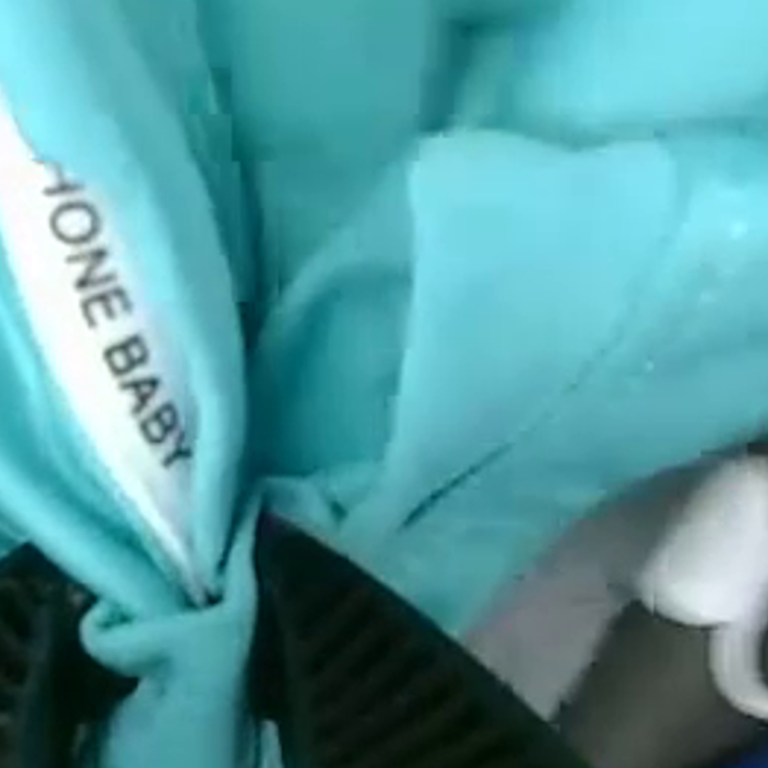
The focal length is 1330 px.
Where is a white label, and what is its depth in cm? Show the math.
Pixel: (118, 373)
Opposite edges: (49, 360), (147, 313)
Apparent size = sqrt((147 - 49)^2 + (360 - 313)^2) = 109 px
True size ≈ 1.0 cm
Depth = focal length * true size / apparent size = 1330 * 1.0 / 109 = 12.2 cm
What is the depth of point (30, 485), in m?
0.127
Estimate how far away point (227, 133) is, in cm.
14.1
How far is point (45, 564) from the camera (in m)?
0.125
